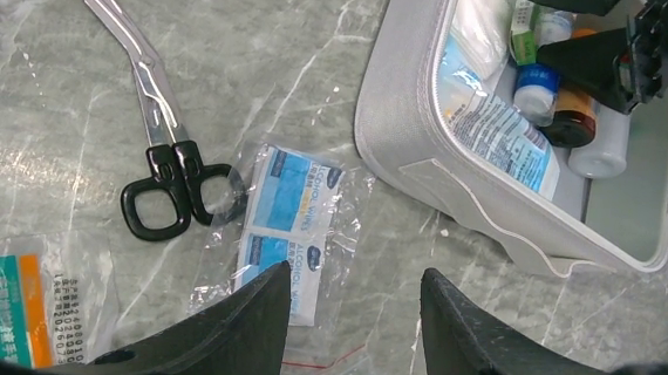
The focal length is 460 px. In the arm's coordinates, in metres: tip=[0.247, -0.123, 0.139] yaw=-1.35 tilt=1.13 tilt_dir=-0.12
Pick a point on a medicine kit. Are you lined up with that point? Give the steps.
Medicine kit: pixel (404, 130)
Spot straight below the gripper: (233, 277)
Offset right in the picture ≈ 0.073 m
Offset up in the picture ≈ 0.081 m
Picture right, in the arm's axes = (cos(yaw), sin(yaw)) = (cos(-1.35), sin(-1.35)) = (0.219, -0.976)
Picture up, in the arm's axes = (-sin(yaw), cos(yaw)) = (0.976, 0.219)
Move = offset right × picture right + offset up × picture up = 0.073 × (0.219, -0.976) + 0.081 × (0.976, 0.219) = (0.095, -0.054) m
Target = tip + move = (0.247, -0.123) + (0.095, -0.054) = (0.342, -0.177) m
Distance to move = √(0.095² + (-0.054)²) = 0.109 m
Lined up (within 0.02 m)? 0.109 ≥ 0.02, so no
